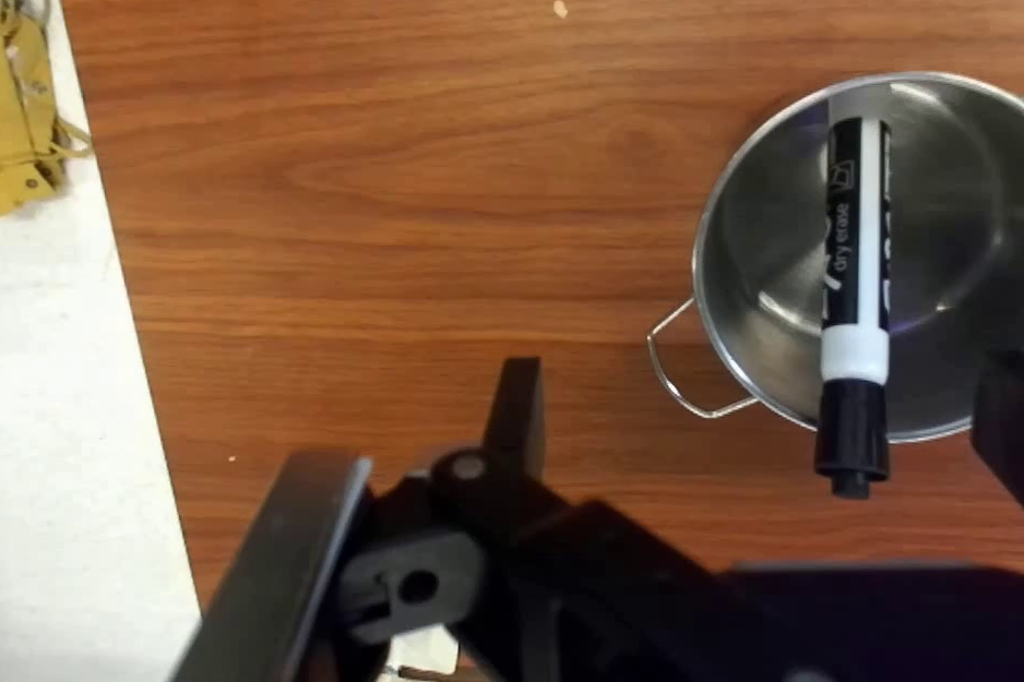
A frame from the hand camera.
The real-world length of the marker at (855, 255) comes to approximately 10.9 centimeters.
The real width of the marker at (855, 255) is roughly 1.6 centimeters.
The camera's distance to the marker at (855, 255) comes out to 22.1 centimeters.
